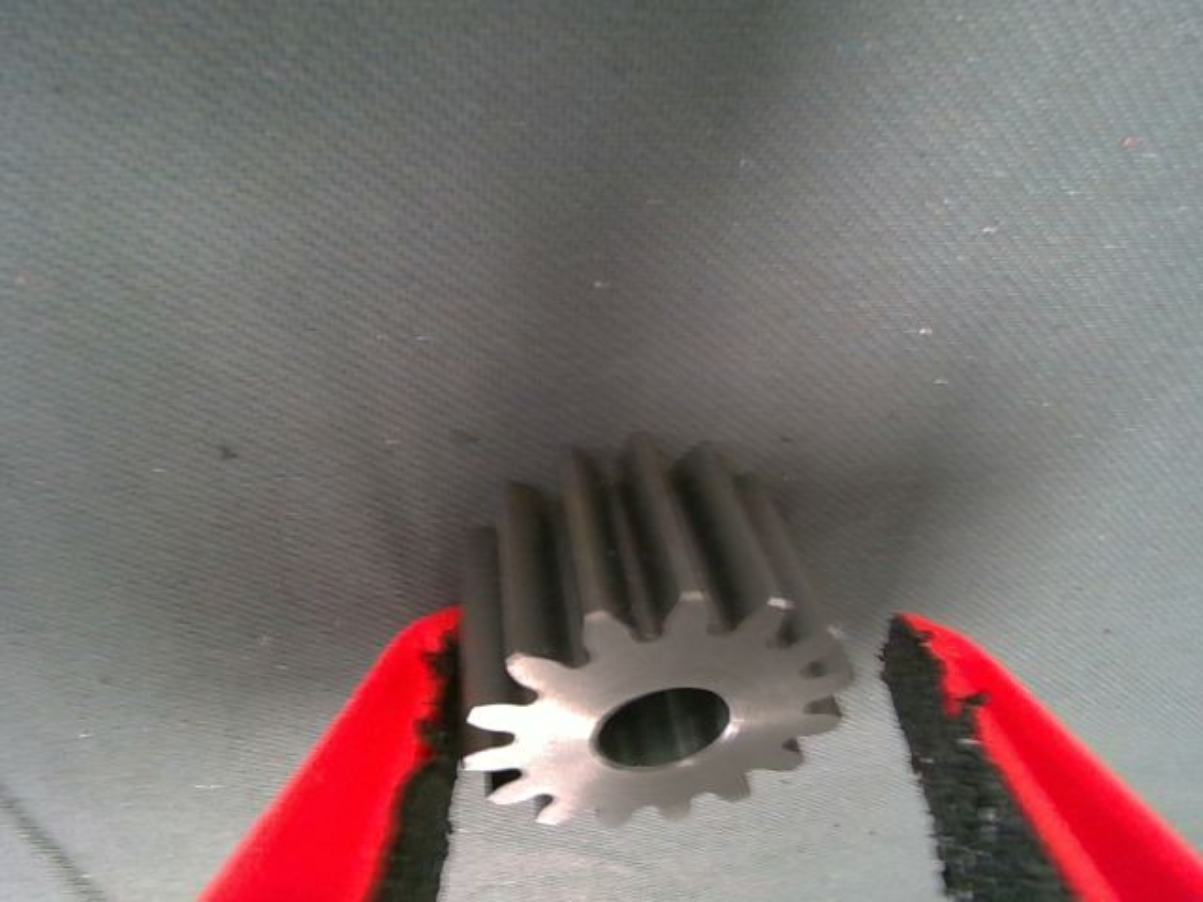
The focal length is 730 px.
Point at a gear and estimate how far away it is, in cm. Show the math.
Position in the image: (649, 649)
Endpoints: (466, 716), (796, 560)
Apparent size = √((796 - 466)² + (716 - 560)²) = 365 px
Actual size ≈ 3.9 cm
Distance from the camera = focal length · actual size / apparent size = 730 · 3.9 / 365 = 7.8 cm
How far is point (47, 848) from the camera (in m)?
0.113
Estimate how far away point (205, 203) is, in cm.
6.1
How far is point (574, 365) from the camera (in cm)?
7.6
